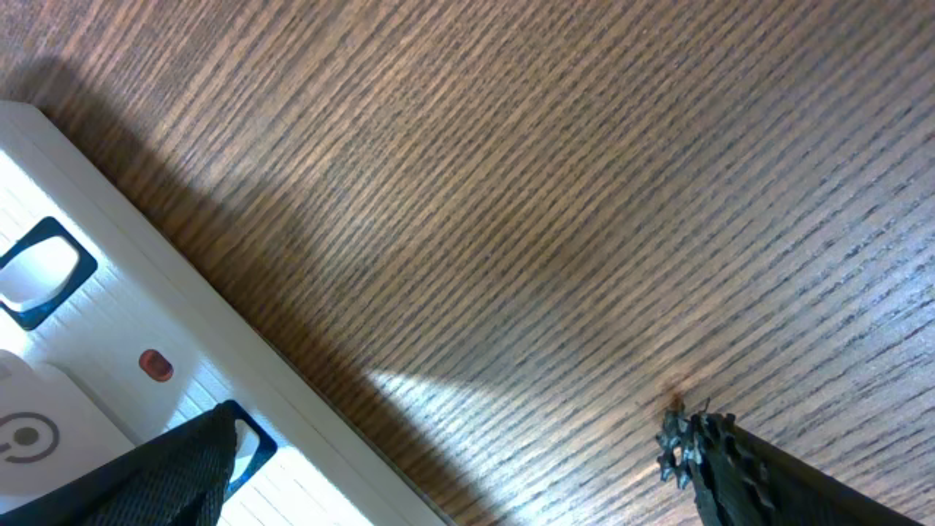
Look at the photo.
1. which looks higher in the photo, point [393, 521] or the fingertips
The fingertips.
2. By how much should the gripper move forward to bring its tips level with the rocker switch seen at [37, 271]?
1.6 centimetres.
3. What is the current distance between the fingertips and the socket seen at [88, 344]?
8.0 centimetres.
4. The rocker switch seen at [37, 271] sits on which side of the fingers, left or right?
Left.
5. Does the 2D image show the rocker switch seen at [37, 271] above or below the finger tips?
Above.
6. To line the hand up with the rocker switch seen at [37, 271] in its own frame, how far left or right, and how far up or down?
Left: 8.9 centimetres, up: 2.9 centimetres.
